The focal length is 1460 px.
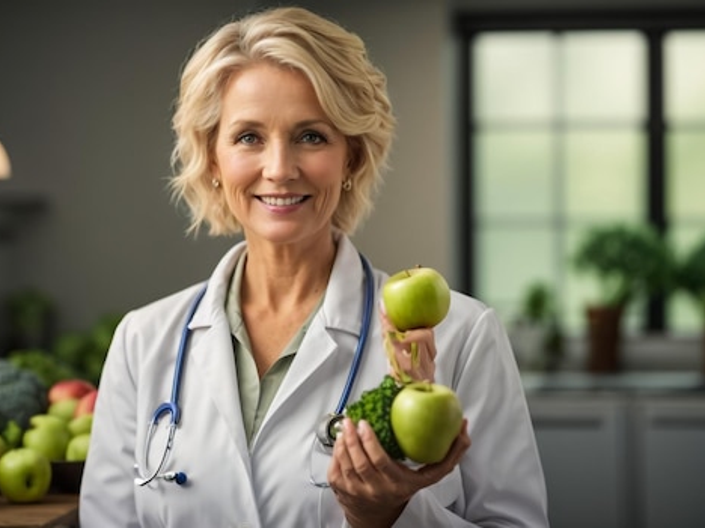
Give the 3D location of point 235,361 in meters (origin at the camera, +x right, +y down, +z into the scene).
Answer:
(-0.17, 0.14, 2.07)

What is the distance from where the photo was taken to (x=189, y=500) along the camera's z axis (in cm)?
195

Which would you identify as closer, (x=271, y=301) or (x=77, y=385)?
(x=271, y=301)

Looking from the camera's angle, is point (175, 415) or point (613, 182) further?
point (613, 182)

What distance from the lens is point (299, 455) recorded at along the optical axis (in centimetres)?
192

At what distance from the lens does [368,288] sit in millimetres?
2082

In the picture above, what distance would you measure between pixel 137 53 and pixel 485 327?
4237 millimetres

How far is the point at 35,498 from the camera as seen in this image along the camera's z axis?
242 centimetres

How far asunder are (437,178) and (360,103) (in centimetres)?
395

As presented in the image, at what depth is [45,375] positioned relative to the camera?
330 centimetres

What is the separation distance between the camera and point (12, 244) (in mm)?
6074

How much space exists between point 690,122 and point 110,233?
255 centimetres

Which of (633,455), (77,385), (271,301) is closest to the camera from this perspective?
(271,301)

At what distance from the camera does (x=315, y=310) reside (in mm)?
2066

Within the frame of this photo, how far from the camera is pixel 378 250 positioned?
5892 millimetres

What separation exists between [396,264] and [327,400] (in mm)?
3928

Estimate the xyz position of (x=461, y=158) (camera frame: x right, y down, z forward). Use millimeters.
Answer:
(481, -465, 6418)

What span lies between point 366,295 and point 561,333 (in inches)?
171

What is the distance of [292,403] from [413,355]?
1.01 ft

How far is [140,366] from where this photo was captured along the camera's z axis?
2046 mm

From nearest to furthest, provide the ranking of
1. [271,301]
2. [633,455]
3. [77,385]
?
[271,301] < [77,385] < [633,455]

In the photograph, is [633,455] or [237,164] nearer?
[237,164]

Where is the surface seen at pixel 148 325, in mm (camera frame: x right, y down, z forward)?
(-294, 89, 2095)
